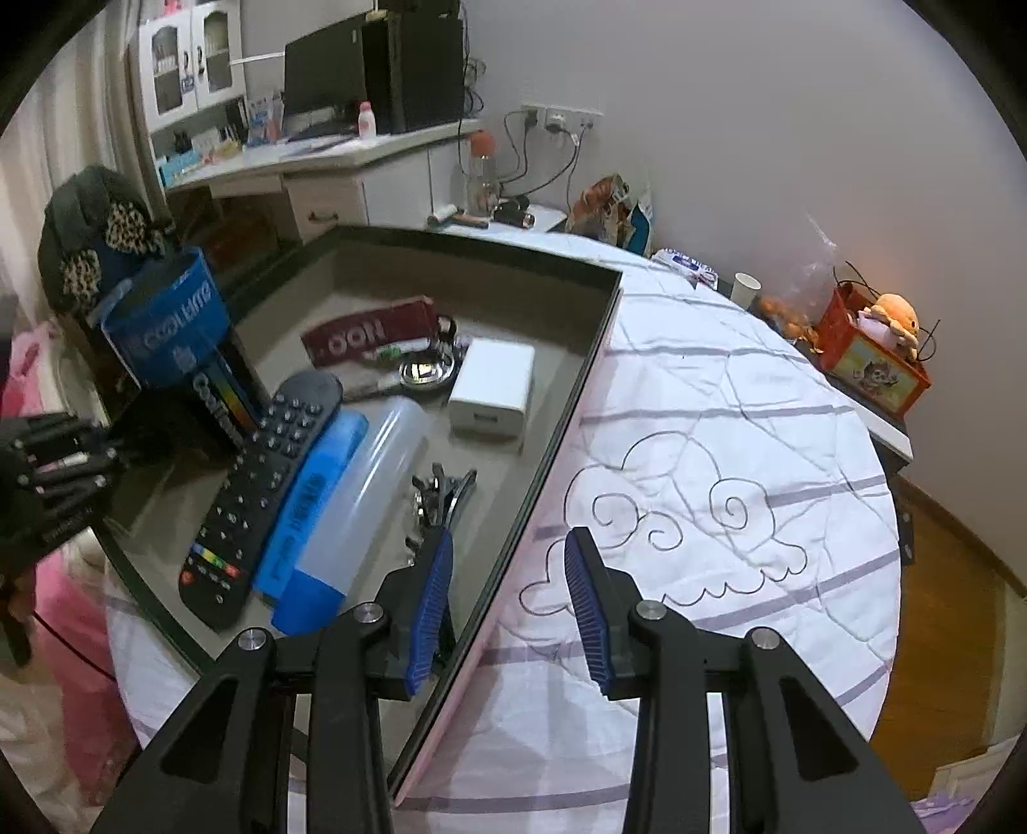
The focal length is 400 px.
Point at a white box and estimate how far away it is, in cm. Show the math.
Pixel: (492, 387)
Edge pixels: (455, 381), (531, 392)
Size in pixels = √((531 − 455)² + (392 − 381)²) = 77 px
True size ≈ 4.1 cm
Depth = focal length × true size / size in pixels = 400 × 4.1 / 77 = 21.3 cm
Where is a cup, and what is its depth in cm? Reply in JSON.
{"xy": [173, 334], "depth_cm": 12.9}
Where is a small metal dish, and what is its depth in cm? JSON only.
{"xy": [427, 372], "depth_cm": 22.4}
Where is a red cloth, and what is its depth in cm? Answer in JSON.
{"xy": [371, 334], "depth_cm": 22.8}
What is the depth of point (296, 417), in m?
0.20
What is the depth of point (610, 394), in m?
0.24
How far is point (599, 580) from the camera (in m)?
0.09
